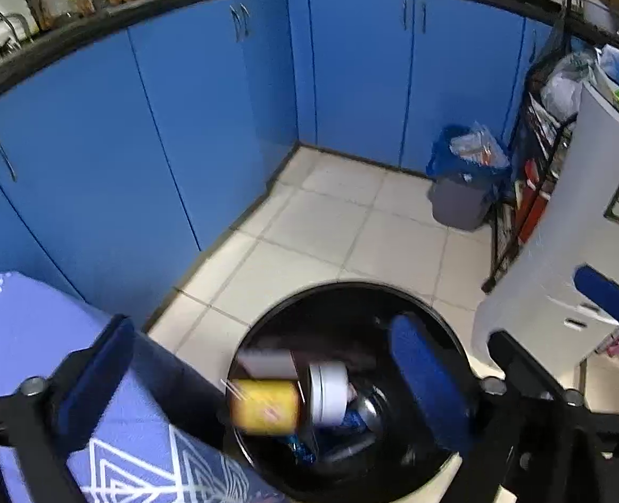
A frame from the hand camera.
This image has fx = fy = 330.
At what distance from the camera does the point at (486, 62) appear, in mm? about 837 millimeters
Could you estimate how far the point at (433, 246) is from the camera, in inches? about 42.4 inches
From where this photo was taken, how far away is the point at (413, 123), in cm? about 113.3 centimeters
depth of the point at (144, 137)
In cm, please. about 62.9 centimeters
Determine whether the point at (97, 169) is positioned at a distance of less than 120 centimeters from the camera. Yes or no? yes
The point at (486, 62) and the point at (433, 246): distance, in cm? about 65.9 centimeters
